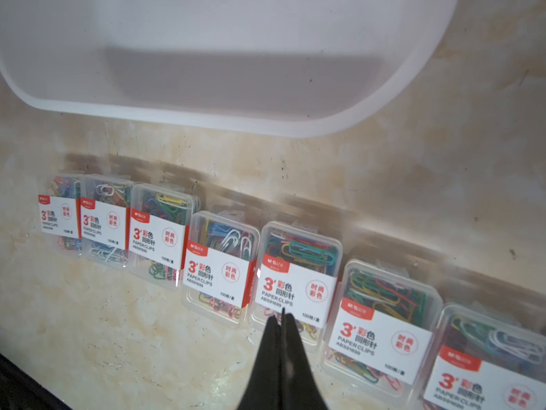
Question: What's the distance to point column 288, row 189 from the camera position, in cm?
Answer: 16.4 cm

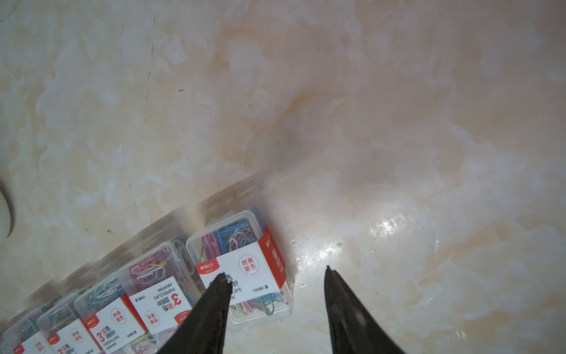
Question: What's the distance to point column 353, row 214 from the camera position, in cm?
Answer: 13.4 cm

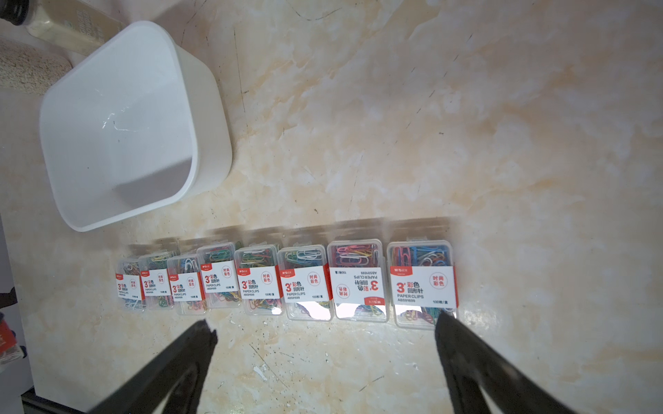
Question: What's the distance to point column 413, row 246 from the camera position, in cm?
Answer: 19.9 cm

